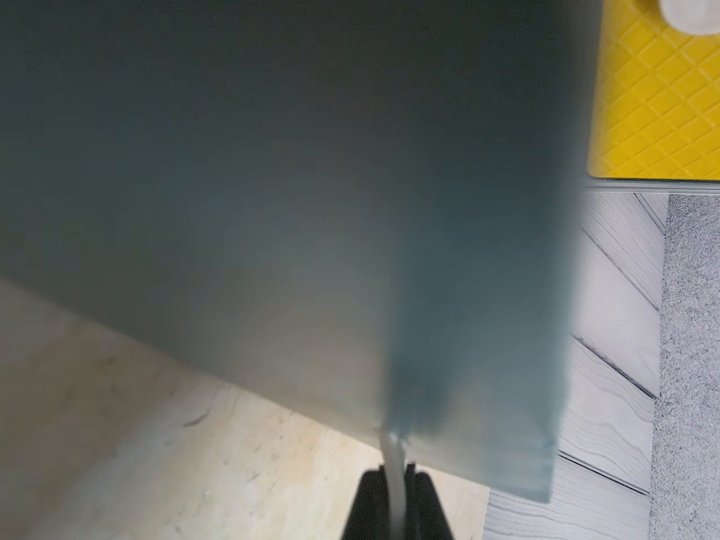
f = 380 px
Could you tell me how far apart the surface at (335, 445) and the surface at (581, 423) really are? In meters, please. Approximately 0.546 meters
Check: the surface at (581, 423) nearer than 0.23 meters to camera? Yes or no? No
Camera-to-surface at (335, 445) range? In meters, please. Approximately 0.163 meters
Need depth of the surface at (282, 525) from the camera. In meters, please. Approximately 0.137 meters
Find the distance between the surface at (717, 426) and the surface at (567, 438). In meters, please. Approximately 0.190 meters
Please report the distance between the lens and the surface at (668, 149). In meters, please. Approximately 0.167 meters
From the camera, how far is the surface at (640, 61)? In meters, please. Approximately 0.143 meters
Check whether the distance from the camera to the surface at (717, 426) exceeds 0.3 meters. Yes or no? Yes
